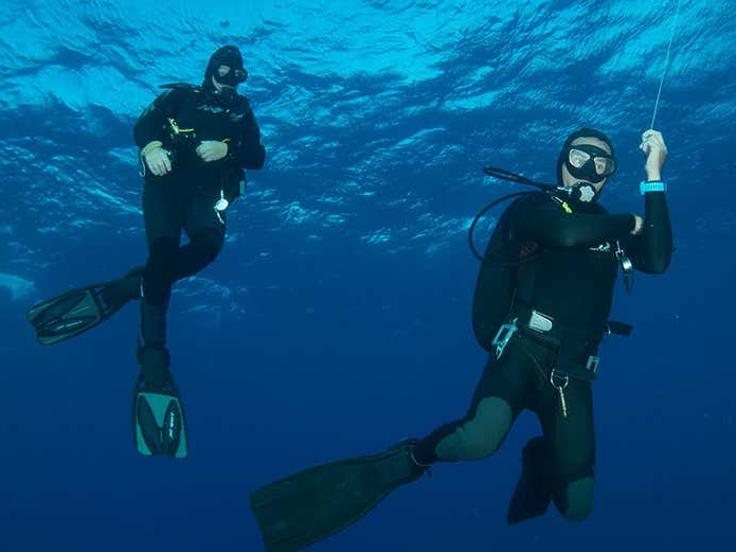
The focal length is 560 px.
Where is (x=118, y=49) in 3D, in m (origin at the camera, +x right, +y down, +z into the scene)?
(-5.65, -5.12, 12.61)

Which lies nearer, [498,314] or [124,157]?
[498,314]

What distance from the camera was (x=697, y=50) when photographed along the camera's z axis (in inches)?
590

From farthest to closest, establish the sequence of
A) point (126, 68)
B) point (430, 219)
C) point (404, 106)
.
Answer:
point (430, 219) → point (404, 106) → point (126, 68)

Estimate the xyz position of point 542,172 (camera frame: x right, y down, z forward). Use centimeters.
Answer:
(645, -383, 2047)

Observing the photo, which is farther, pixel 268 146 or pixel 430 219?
pixel 430 219

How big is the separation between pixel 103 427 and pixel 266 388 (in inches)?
1171

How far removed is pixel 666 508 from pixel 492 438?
61.5m

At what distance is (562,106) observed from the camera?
54.3ft

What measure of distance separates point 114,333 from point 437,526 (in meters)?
41.1

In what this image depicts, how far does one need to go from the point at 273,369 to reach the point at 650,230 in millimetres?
48900

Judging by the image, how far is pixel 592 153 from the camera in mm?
5018

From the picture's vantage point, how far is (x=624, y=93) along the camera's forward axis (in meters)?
16.3

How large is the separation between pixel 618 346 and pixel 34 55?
195 ft

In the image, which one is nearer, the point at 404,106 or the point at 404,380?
the point at 404,106

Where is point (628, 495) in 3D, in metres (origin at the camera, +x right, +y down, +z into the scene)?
(28.55, 24.02, 60.74)

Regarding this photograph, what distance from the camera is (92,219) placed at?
21.2 metres

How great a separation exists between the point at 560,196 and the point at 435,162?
14.8 m

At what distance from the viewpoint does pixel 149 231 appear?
638 cm

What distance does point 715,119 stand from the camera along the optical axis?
19091 mm

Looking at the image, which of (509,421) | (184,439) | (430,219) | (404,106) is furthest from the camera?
(430,219)

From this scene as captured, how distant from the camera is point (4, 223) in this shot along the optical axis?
2084cm

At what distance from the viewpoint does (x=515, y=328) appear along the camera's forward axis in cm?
482
